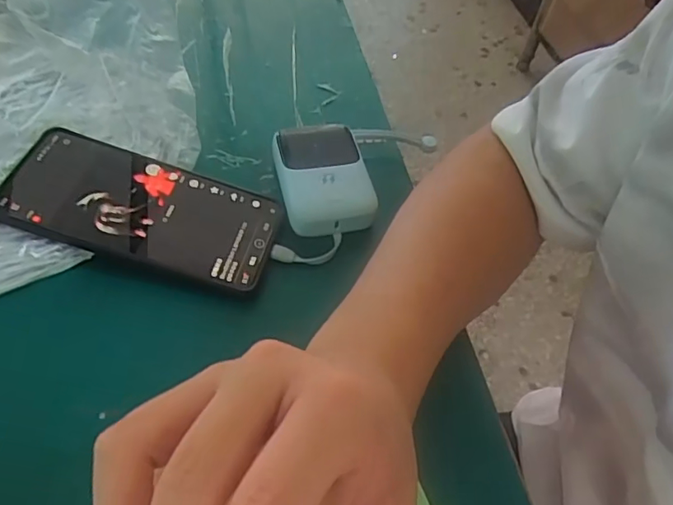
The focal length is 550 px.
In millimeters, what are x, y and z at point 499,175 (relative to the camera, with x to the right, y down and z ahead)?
(99, -47, 332)

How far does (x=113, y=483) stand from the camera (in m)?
0.154

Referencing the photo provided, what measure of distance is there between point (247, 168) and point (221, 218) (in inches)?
2.52

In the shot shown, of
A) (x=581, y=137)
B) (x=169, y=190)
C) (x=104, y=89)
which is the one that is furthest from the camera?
(x=104, y=89)

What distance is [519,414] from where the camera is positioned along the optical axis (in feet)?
1.420

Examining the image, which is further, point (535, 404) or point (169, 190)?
point (535, 404)

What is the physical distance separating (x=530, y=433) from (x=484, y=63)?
177.3 cm

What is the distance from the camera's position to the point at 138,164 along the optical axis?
36.0 cm

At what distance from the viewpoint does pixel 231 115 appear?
436 mm

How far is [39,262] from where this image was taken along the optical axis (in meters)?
0.325

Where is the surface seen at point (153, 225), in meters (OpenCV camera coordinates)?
(-0.113, -0.017, 0.340)

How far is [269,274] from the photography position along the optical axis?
0.345m

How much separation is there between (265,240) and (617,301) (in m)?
0.211

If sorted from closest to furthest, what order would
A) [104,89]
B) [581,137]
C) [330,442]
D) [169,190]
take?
[330,442] → [581,137] → [169,190] → [104,89]

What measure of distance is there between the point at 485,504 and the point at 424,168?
0.984 ft

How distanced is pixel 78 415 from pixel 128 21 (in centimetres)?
30.4

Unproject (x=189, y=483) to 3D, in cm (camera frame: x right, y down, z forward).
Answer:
(-3.8, 6.0, 14.4)

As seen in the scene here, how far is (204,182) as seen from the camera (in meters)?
0.366

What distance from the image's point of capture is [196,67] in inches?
18.25

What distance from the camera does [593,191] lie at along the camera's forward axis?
293 millimetres

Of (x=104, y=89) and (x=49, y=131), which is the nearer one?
(x=49, y=131)

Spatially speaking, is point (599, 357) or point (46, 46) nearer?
point (599, 357)

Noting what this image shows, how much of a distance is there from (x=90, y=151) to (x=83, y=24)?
0.399 feet
